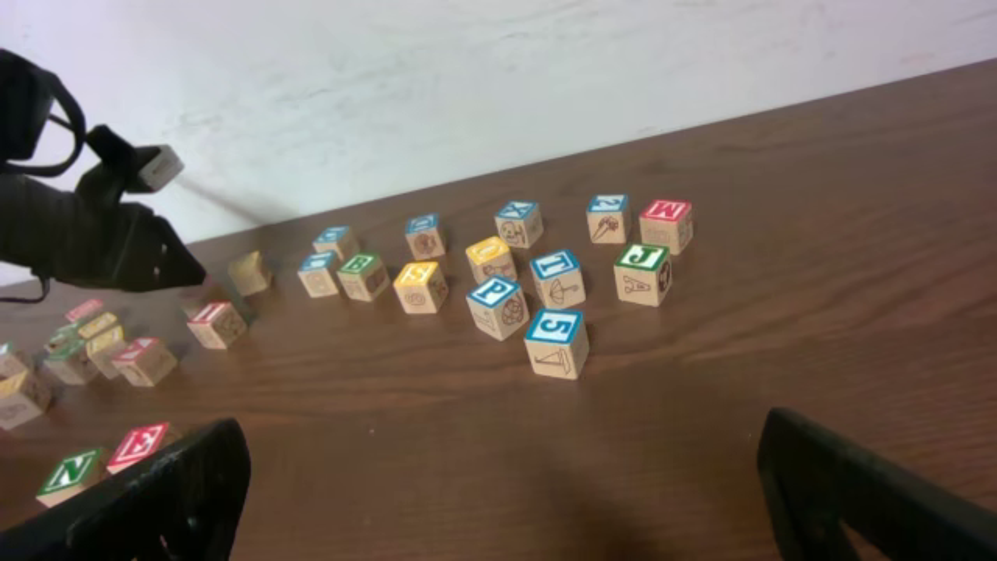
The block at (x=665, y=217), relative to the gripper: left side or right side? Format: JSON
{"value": "right"}

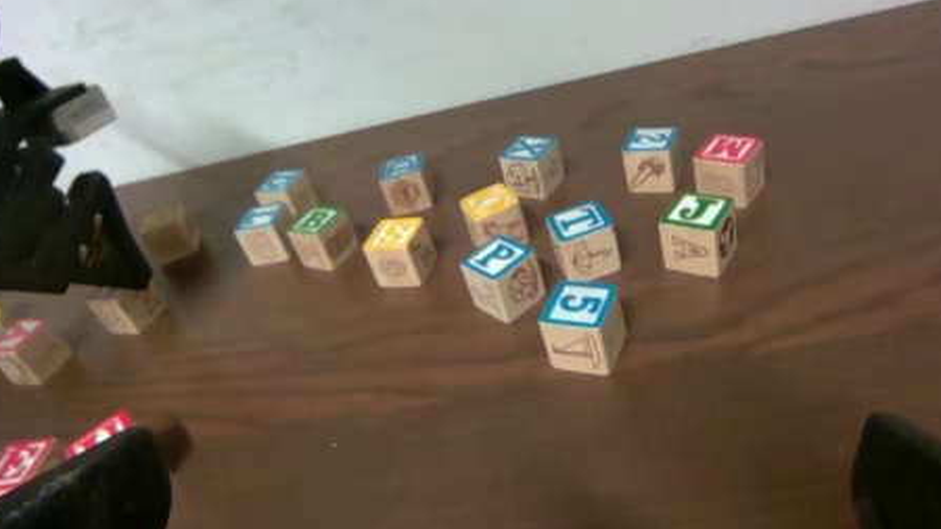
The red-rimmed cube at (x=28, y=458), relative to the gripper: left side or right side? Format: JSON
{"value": "left"}

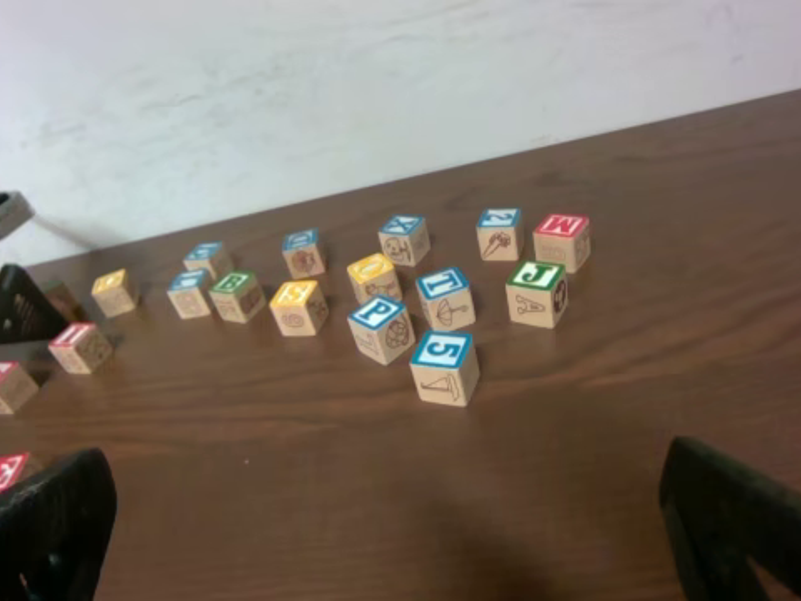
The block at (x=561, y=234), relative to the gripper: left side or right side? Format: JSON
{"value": "right"}

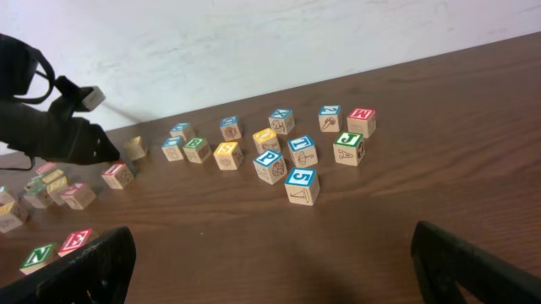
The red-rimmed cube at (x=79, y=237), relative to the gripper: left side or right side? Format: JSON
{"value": "left"}

